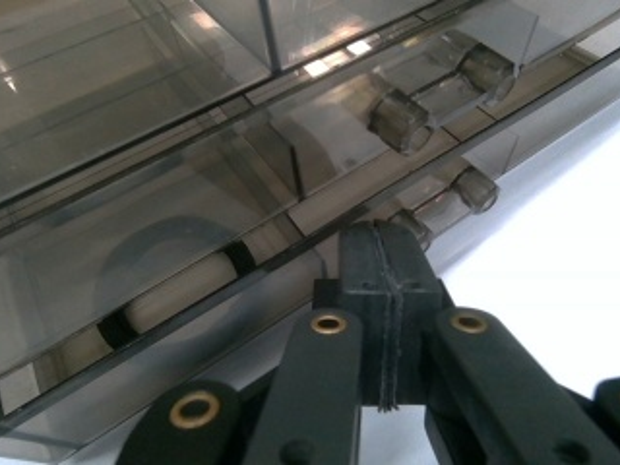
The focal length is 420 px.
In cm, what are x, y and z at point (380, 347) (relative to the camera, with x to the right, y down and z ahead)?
(1.2, 2.0, 7.1)

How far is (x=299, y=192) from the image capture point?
0.087 m

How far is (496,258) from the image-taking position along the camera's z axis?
0.414 feet

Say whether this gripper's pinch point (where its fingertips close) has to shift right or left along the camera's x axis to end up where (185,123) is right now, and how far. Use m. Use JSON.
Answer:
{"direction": "left", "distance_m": 0.032}

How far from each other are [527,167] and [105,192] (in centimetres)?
13.3

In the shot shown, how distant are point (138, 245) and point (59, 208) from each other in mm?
14

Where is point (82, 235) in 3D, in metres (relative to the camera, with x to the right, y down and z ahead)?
(-0.034, 0.000, 0.065)

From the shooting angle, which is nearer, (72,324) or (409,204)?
(72,324)

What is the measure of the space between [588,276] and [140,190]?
12.3cm

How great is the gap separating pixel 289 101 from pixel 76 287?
4.8 cm

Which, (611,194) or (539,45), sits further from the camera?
(611,194)

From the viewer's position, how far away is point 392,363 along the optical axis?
0.233 ft

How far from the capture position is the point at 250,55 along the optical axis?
6.5cm

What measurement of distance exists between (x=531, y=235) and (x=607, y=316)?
0.101ft

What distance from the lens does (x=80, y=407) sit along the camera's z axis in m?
0.084

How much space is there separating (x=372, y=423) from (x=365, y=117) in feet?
0.241

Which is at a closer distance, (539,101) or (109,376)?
(109,376)

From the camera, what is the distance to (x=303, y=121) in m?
0.080

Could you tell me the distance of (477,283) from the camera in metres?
0.122

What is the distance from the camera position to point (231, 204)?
0.084 m

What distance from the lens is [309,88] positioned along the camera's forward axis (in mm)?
75

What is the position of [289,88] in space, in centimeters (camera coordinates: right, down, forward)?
(-0.3, -2.5, 7.2)

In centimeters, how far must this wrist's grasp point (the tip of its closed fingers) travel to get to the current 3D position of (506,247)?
4.9

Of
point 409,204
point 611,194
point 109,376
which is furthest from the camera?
point 611,194

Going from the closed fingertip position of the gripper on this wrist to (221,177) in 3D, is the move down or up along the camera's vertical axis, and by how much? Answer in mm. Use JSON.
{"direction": "up", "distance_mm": 18}

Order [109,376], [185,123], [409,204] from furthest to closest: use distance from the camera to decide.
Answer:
[409,204]
[109,376]
[185,123]

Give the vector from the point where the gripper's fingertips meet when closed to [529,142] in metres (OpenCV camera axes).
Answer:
(0.059, -0.038, 0.023)
